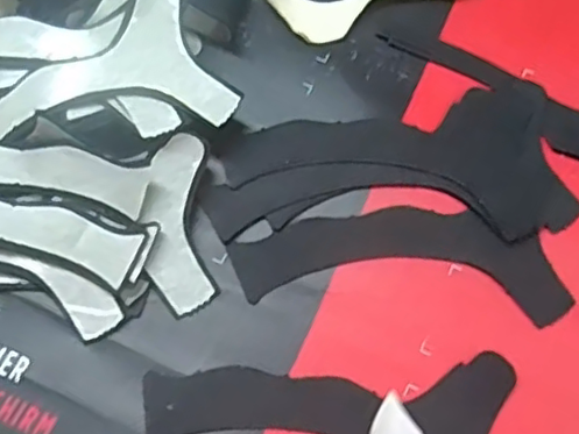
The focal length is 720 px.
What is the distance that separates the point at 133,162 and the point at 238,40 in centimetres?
11.1

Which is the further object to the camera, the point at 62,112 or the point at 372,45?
the point at 372,45

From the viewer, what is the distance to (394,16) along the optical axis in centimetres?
45.6

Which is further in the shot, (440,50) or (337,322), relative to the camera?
(440,50)

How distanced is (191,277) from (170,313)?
2.2 cm

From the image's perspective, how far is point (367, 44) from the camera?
17.67 inches

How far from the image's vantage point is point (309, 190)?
41.7 cm

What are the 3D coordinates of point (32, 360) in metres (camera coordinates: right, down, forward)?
(-0.132, 0.073, 0.386)

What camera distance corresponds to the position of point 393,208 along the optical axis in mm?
411

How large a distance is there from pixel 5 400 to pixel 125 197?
11.7cm

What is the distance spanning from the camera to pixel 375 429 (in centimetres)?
36.1

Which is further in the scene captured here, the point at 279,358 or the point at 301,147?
the point at 301,147

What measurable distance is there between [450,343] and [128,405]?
6.67 inches

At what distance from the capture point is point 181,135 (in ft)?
1.296

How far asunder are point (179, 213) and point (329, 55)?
0.139m

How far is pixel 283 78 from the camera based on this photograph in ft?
1.444

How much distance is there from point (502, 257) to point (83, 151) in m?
0.237

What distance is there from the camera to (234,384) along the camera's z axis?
0.381 meters

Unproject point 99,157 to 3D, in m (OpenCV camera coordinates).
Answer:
(-0.101, -0.032, 0.391)

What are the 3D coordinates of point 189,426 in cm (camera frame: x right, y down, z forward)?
(-5.0, 10.5, 37.4)

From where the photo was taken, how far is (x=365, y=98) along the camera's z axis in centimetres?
43.6
